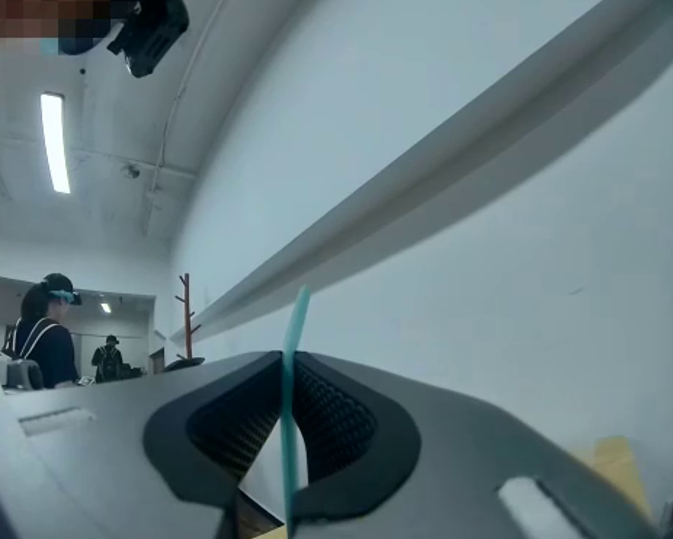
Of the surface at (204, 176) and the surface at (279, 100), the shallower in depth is the surface at (279, 100).
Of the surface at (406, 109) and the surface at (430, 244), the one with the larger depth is the surface at (430, 244).
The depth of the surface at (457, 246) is 536 mm.
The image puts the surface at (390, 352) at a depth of 632 mm.
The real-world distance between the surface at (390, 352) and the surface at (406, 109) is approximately 643 mm.
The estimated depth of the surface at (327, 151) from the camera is 638 mm.
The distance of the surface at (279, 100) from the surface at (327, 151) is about 585 mm.
